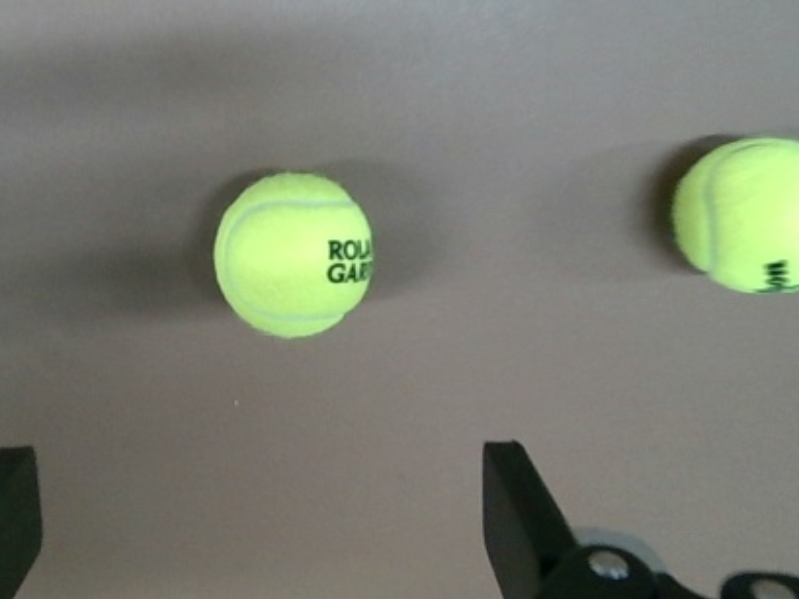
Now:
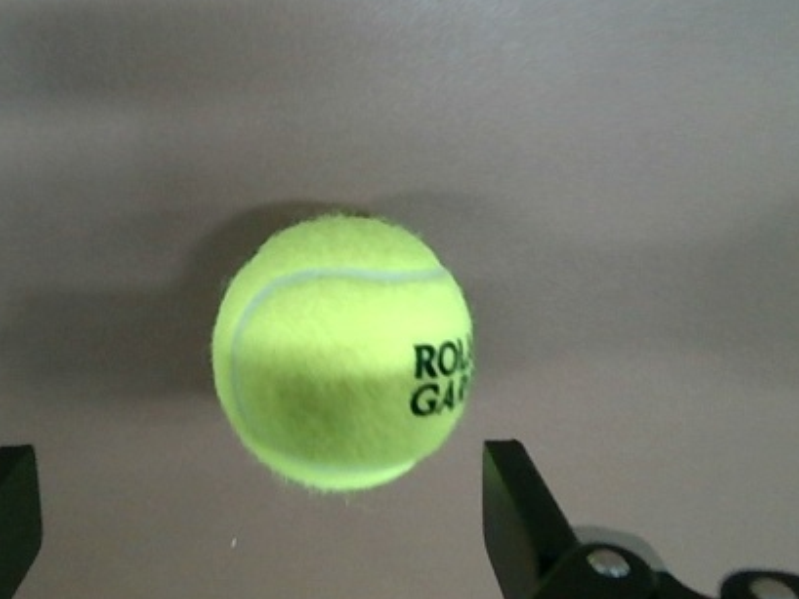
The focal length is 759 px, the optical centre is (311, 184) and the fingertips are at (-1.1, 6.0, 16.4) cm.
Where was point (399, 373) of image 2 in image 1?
[320, 258]
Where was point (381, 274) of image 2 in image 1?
[309, 201]
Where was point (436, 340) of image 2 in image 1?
[343, 238]
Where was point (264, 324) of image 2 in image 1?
[242, 233]
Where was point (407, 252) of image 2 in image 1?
[327, 190]
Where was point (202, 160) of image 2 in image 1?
[205, 144]
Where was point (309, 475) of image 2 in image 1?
[271, 324]
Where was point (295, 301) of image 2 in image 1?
[259, 218]
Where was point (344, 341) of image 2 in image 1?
[287, 240]
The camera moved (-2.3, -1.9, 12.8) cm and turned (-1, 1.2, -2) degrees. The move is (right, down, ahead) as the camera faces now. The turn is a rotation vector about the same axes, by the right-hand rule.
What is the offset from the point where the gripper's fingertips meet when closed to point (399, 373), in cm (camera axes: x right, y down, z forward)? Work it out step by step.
Match in image 1: (320, 258)
Lens distortion: small
With the camera's turn undone = (320, 258) rotated by (1, -1.2, 2) degrees = (302, 245)
Parallax in y = 245 - 373 = -128 px
Pixels from centre = 245 - 184 = 61 px
Depth = (focal length * move down - pixels from centre * move ahead) / parallax = (759 * (-1.9) - 61 * 12.8) / (-128) = (-1442.1 - 780.8) / (-128) = -2222.9 / (-128) = 17.4 cm
Right of the camera = (x - centre x) * depth / focal length = (399 - 311) * 17.4 / 759 = 2.0 cm
Down from the camera = (y - centre y) * depth / focal length = (373 - 184) * 17.4 / 759 = 4.3 cm
Offset = (right, down, depth) - fingertips = (2.0, 4.3, 17.4) - (-1.1, 6.0, 16.4) = (3.1, -1.7, 1.0) cm
Between the fingers? maybe
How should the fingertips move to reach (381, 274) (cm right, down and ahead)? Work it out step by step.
Match in image 1: (309, 201)
Lens distortion: small
With the camera's turn undone = (309, 201) rotated by (1, -1.2, 2) degrees = (293, 187)
Parallax in x = 293 - 381 = -88 px
Pixels from centre = 293 - 311 = -18 px
Depth = (focal length * move right - pixels from centre * move ahead) / parallax = (759 * (-2.3) - (-18) * 12.8) / (-88) = (-1745.7 - (-230.4)) / (-88) = -1515.3 / (-88) = 17.2 cm
Right of the camera = (x - centre x) * depth / focal length = (381 - 311) * 17.2 / 759 = 1.6 cm
Down from the camera = (y - centre y) * depth / focal length = (274 - 184) * 17.2 / 759 = 2.0 cm
Offset = (right, down, depth) - fingertips = (1.6, 2.0, 17.2) - (-1.1, 6.0, 16.4) = (2.7, -4.0, 0.8) cm
Between the fingers? no
